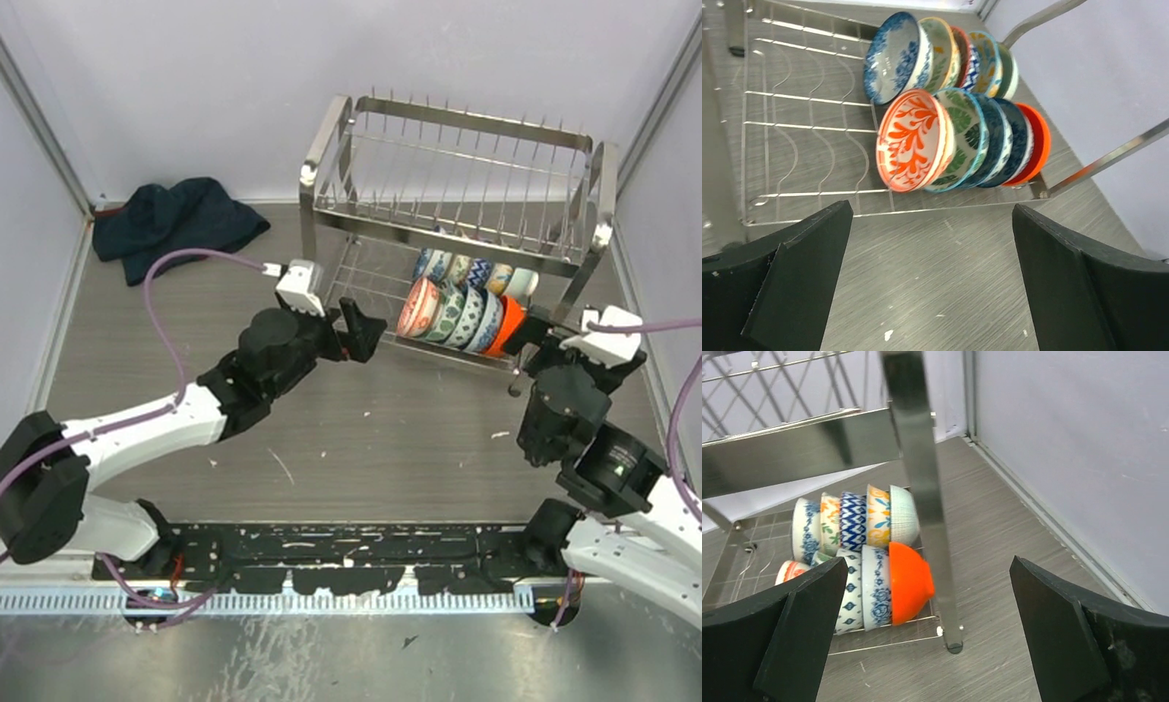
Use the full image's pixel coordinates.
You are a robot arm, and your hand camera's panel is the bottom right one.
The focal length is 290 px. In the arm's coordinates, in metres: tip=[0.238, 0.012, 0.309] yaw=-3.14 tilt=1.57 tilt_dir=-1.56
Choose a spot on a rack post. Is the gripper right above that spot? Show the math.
Rack post: at (921, 497)
Going straight down, the gripper lands at: (963, 686)
Error right in the picture ~ -0.004 m
Error up in the picture ~ 0.049 m
Picture right, in the arm's axes = (cos(yaw), sin(yaw)) = (cos(-3.14), sin(-3.14)) = (-1.000, -0.002)
Picture up, in the arm's axes = (-sin(yaw), cos(yaw)) = (0.002, -1.000)
Move = error right * picture right + error up * picture up = -0.004 * (-1.000, -0.002) + 0.049 * (0.002, -1.000) = (0.004, -0.049) m
Target = tip + move = (0.238, 0.012) + (0.004, -0.049) = (0.242, -0.037) m
Length of the move = sqrt(0.004**2 + (-0.049)**2) = 0.049 m
Lined up (within 0.02 m)? 0.049 >= 0.02, so no
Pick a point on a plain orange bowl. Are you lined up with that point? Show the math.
Plain orange bowl: at (910, 581)
Going straight down, the gripper lands at: (963, 686)
Error right in the picture ~ -0.051 m
Error up in the picture ~ 0.094 m
Picture right, in the arm's axes = (cos(yaw), sin(yaw)) = (cos(-3.14), sin(-3.14)) = (-1.000, -0.002)
Picture up, in the arm's axes = (-sin(yaw), cos(yaw)) = (0.002, -1.000)
Move = error right * picture right + error up * picture up = -0.051 * (-1.000, -0.002) + 0.094 * (0.002, -1.000) = (0.051, -0.094) m
Target = tip + move = (0.238, 0.012) + (0.051, -0.094) = (0.289, -0.082) m
Length of the move = sqrt(0.051**2 + (-0.094)**2) = 0.107 m
Lined up (within 0.02 m)? 0.107 >= 0.02, so no
